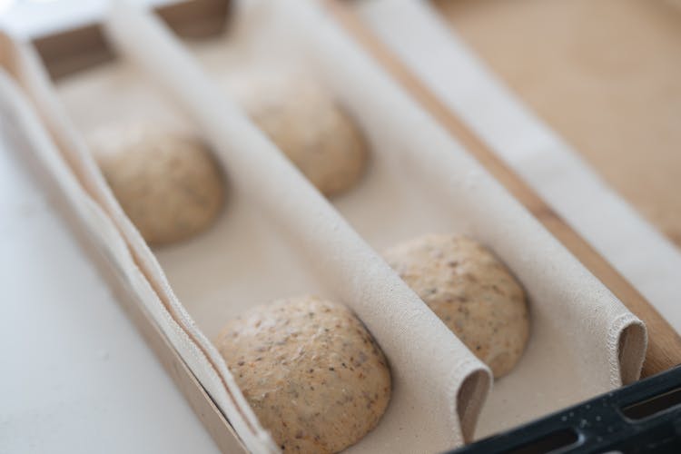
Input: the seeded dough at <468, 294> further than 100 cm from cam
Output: No
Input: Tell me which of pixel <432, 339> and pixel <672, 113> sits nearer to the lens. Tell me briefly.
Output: Pixel <432, 339> is nearer.
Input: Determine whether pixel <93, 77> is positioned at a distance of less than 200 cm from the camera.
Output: Yes
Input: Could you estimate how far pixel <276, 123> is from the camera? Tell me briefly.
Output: Roughly 91.2 cm.
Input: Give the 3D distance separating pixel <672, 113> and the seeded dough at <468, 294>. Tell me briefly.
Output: I'd say 32.9 cm.
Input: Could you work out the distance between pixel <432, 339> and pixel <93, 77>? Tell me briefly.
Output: ~43.7 cm
